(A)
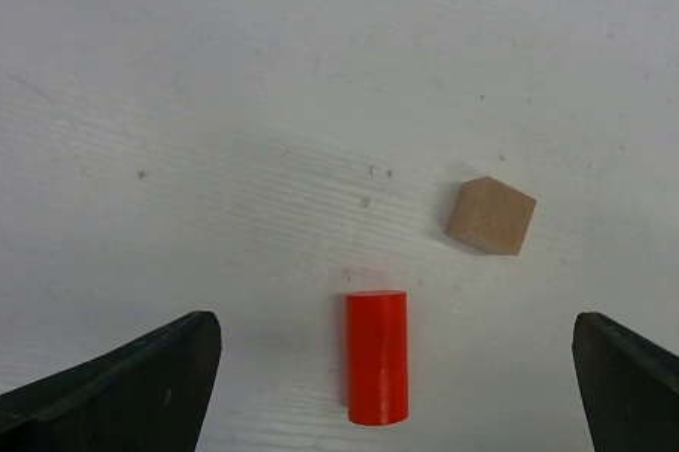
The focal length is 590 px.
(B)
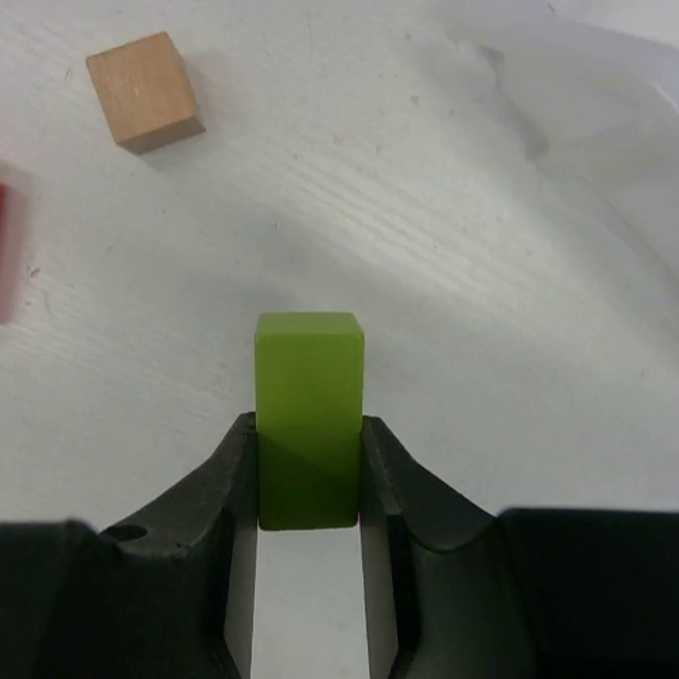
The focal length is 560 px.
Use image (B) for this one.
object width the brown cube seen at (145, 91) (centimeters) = 2.5
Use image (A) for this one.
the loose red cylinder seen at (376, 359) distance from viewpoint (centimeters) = 22.5
